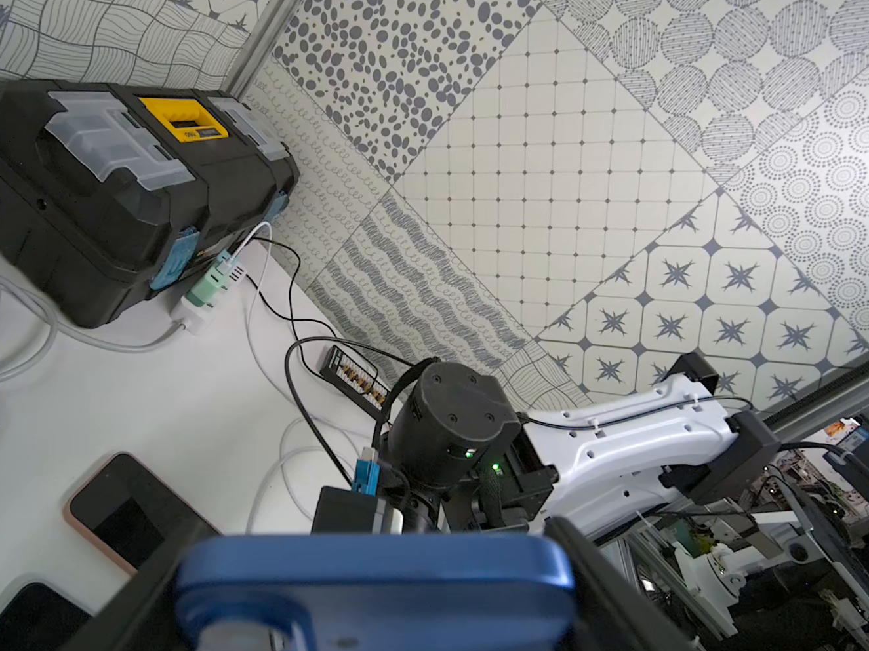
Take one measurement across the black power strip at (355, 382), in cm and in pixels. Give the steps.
Real size ≈ 12.3 cm
Edges: (326, 358), (381, 403)
Apparent size = sqrt((381 - 326)^2 + (403 - 358)^2) = 71 px
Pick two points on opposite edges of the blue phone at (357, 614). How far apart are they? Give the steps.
Real size ≈ 6.8 cm
Edges: (176, 614), (573, 614)
Apparent size = 573 - 176 = 397 px
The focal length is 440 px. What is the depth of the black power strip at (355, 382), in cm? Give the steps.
Depth = focal length * real size / apparent size = 440 * 12.3 / 71 = 76.2 cm
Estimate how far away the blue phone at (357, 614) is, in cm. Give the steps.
Depth = focal length * real size / apparent size = 440 * 6.8 / 397 = 7.5 cm
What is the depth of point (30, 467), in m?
0.388
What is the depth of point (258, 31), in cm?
80.8
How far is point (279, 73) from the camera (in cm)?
83.3
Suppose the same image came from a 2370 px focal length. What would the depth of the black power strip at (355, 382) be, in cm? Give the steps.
Depth = focal length * real size / apparent size = 2370 * 12.3 / 71 = 410.6 cm
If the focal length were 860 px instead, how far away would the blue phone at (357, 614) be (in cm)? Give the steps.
Depth = focal length * real size / apparent size = 860 * 6.8 / 397 = 14.7 cm
